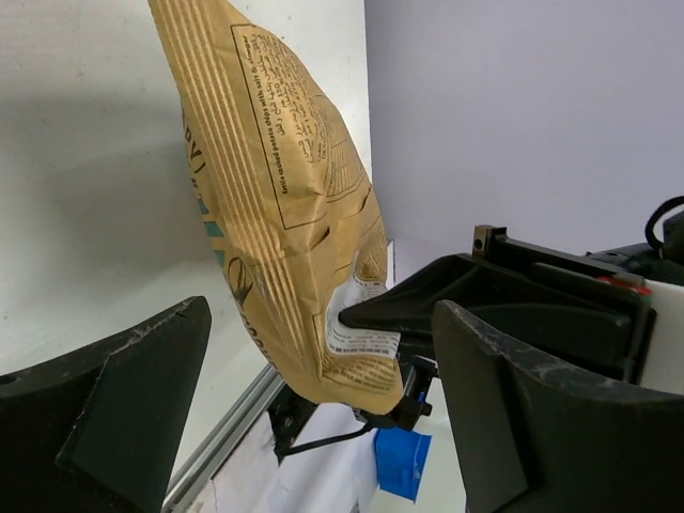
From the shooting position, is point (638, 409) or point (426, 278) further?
point (426, 278)

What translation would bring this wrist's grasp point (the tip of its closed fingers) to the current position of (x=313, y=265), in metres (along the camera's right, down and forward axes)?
(-0.002, -0.015, 0.012)

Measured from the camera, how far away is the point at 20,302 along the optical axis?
213 mm

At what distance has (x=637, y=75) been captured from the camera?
0.478 metres

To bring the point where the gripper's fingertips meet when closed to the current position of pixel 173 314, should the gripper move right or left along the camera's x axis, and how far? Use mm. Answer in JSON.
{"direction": "left", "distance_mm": 42}

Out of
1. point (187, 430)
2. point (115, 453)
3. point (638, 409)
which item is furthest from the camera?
point (187, 430)

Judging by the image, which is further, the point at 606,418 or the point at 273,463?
the point at 273,463

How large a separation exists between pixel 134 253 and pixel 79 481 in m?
0.216

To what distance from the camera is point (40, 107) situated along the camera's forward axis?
206 millimetres

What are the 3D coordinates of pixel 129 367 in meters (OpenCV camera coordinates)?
(-0.046, 0.024, 0.094)

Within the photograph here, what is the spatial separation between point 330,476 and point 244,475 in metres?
0.303

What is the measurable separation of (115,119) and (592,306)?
10.46 inches

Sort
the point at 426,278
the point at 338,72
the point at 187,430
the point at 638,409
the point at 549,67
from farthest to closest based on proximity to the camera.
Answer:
the point at 549,67, the point at 338,72, the point at 187,430, the point at 426,278, the point at 638,409

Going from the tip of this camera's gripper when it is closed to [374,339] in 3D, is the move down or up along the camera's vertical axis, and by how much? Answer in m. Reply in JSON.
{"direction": "down", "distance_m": 0.020}

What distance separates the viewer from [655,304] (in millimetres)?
170

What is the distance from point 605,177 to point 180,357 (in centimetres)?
59.9

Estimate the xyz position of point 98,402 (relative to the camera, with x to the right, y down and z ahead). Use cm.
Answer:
(-4.6, 2.8, 8.1)

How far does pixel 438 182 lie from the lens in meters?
0.644

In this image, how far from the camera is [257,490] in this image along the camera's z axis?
46.6 centimetres

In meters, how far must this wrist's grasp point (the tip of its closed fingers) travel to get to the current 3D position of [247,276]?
0.034

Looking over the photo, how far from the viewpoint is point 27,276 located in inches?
8.43

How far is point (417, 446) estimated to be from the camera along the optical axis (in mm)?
854

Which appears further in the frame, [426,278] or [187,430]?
[187,430]

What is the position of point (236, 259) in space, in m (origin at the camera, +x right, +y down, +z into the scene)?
(-0.038, -0.001, 0.163)

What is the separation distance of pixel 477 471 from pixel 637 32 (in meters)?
0.557

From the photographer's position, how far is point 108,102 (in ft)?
0.779

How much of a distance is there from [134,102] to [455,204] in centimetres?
50.7
